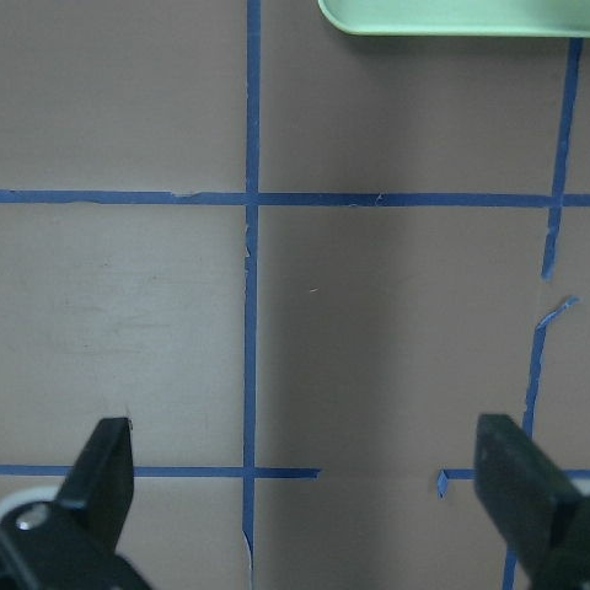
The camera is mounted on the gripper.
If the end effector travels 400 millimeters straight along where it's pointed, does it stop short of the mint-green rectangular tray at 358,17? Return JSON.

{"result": false}

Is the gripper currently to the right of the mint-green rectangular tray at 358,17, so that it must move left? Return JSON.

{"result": false}

